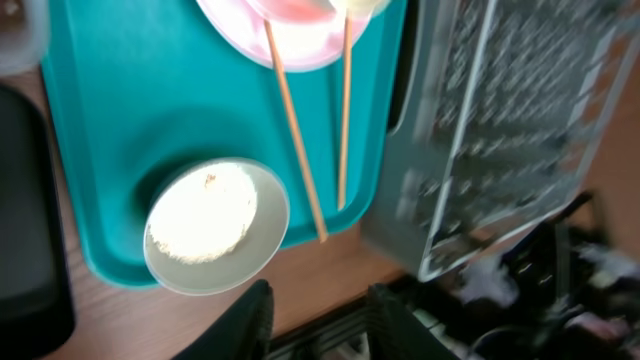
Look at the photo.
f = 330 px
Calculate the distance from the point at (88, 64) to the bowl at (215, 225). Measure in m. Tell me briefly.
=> I'd say 0.154 metres.
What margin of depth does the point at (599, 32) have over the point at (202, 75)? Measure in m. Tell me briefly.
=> 0.320 metres behind.
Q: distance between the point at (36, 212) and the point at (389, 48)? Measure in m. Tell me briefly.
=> Just about 0.340 metres.
